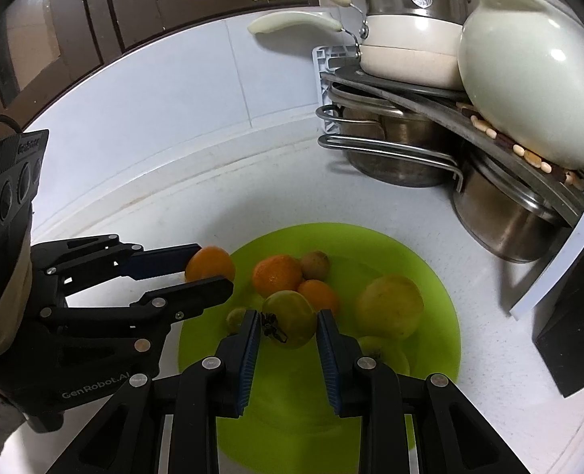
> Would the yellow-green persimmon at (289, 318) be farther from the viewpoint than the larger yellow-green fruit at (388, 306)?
no
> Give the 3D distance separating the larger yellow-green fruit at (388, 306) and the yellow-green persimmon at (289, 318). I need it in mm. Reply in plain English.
About 73 mm.
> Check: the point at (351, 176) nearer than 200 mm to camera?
no
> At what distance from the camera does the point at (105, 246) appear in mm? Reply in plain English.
The point at (105, 246) sits about 134 mm away.
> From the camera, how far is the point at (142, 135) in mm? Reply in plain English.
Estimated at 324 mm.
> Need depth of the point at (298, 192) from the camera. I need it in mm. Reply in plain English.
I'd estimate 316 mm.
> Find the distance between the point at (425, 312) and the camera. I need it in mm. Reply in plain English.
165 mm from the camera.
